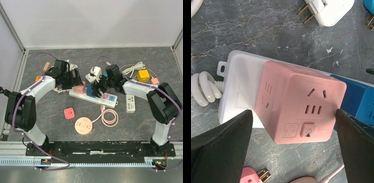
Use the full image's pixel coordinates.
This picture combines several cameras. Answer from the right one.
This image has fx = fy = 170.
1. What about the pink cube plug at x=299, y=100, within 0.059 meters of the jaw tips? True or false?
true
